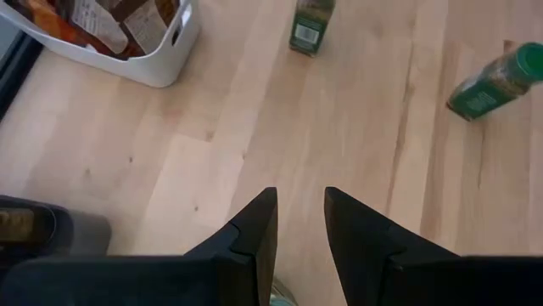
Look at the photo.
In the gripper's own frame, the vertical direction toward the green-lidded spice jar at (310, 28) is up.
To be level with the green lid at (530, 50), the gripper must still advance 21.4 cm.
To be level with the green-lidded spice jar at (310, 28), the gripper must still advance 27.4 cm.
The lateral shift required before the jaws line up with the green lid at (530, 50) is 26.1 cm to the right.
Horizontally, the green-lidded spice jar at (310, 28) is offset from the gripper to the right.
